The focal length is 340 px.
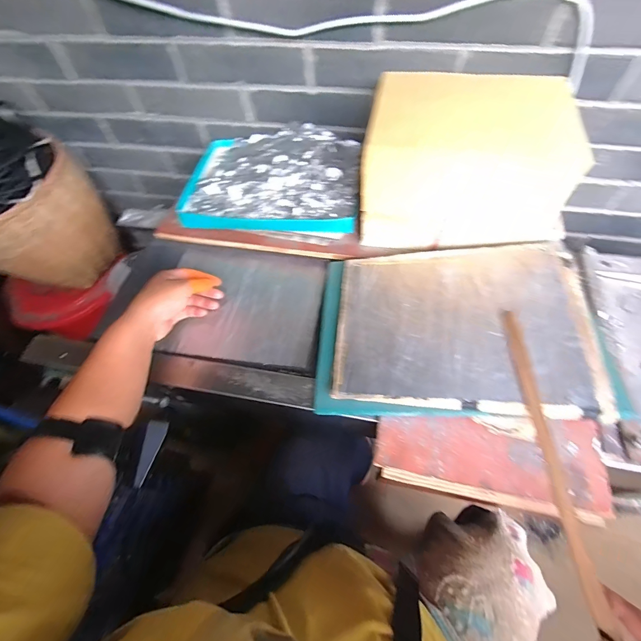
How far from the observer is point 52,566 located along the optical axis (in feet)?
0.762

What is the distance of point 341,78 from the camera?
22.55 inches

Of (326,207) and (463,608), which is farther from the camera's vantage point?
(326,207)

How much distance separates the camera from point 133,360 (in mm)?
397

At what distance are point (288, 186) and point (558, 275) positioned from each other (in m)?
0.423

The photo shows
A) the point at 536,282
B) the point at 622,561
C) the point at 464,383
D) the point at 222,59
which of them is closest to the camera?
the point at 464,383

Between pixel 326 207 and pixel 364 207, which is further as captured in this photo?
pixel 326 207

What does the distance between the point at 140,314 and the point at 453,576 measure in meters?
0.497

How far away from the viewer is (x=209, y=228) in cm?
58.5

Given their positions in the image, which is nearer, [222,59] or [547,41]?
[547,41]

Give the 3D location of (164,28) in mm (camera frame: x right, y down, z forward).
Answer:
(-259, -485, 555)

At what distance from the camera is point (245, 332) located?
0.510m

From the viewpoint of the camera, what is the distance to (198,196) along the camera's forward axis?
59.4 cm

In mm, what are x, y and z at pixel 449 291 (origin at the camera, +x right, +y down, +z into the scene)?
(164, -37, 425)

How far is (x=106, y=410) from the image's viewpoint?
1.211 feet

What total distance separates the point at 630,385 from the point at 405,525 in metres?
0.623

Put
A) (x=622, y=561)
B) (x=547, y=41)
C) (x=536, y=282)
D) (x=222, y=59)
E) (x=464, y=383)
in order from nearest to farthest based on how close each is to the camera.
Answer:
(x=464, y=383)
(x=536, y=282)
(x=547, y=41)
(x=222, y=59)
(x=622, y=561)

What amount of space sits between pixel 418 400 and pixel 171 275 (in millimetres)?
355

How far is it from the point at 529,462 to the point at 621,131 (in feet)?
1.815

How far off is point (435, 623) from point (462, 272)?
0.402 meters

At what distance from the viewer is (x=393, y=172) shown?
0.426 meters

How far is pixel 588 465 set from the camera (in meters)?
0.352

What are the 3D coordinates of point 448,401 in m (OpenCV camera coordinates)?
(0.136, 0.086, 0.356)
